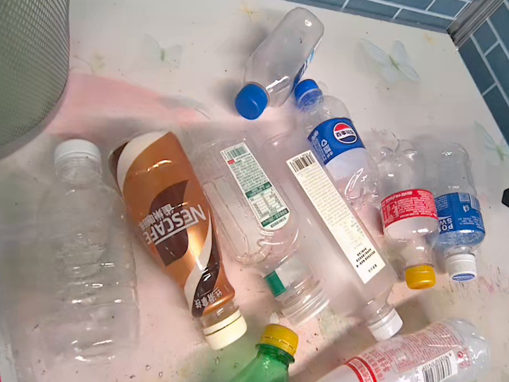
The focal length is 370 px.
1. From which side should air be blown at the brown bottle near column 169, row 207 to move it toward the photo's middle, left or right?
left
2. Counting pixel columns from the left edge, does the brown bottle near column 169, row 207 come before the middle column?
yes
